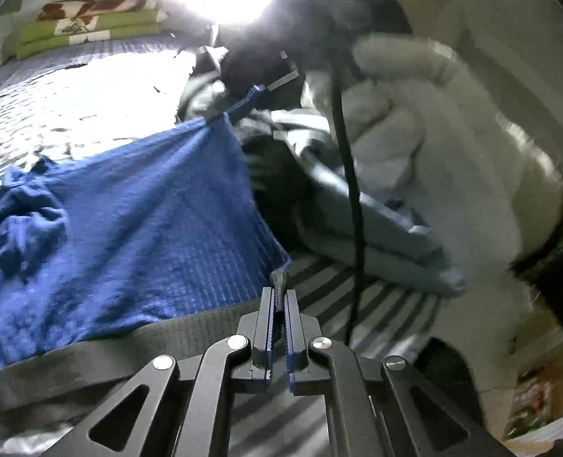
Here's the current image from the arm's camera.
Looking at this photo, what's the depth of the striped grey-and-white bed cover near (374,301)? Somewhere near 23.0 centimetres.
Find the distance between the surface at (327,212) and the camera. That's 22.6 centimetres.
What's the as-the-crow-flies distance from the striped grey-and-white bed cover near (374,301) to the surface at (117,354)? I get 23.6 centimetres.
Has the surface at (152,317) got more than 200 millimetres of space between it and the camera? nope
